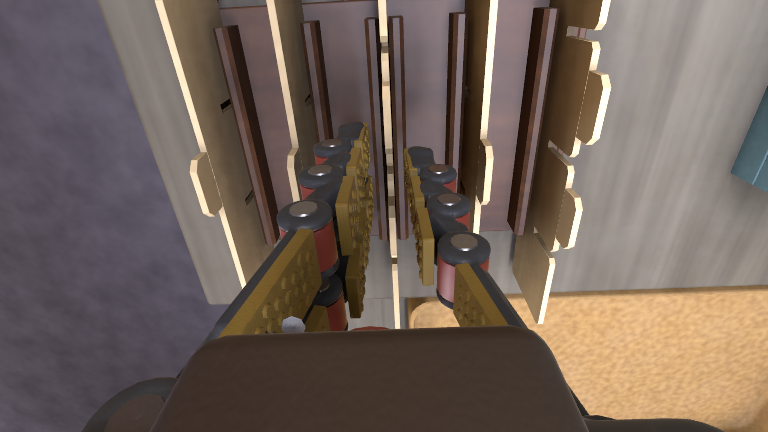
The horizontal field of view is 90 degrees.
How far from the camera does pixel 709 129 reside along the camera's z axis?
232mm

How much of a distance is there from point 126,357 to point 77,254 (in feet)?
1.579

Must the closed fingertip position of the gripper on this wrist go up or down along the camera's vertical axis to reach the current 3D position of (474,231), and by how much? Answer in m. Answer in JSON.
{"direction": "down", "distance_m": 0.022}

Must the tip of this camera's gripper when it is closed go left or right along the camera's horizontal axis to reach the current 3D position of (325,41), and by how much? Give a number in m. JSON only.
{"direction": "left", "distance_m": 0.032}

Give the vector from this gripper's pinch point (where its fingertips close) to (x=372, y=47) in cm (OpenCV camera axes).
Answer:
(-0.7, -6.7, 1.8)

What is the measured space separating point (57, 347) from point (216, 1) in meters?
1.802

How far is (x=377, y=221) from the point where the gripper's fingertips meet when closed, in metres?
0.089

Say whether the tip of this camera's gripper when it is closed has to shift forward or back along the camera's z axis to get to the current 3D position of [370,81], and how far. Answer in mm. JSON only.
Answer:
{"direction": "forward", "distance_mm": 26}

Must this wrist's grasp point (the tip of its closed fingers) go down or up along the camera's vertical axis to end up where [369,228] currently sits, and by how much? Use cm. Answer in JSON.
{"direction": "down", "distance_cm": 2.0}

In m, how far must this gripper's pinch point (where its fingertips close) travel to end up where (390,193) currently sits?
0.017

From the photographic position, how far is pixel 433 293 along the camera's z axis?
0.973 ft

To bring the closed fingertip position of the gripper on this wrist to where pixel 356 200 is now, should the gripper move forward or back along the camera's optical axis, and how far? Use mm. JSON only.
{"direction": "back", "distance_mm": 41}

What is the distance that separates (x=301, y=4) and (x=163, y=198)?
3.675 feet

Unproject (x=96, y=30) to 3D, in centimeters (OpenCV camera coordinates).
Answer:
(-67.8, -43.8, 91.0)

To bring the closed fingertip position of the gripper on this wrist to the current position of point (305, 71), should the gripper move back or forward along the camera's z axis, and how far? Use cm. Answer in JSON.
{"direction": "forward", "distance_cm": 2.5}

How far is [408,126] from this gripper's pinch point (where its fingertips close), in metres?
0.068

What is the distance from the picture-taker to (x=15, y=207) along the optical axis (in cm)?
115.0

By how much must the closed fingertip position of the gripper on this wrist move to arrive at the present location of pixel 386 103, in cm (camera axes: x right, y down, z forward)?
(-0.1, -3.0, -1.9)

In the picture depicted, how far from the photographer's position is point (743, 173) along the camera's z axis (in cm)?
23.5

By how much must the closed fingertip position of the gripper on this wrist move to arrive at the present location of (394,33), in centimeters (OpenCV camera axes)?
(0.3, -7.2, 1.4)
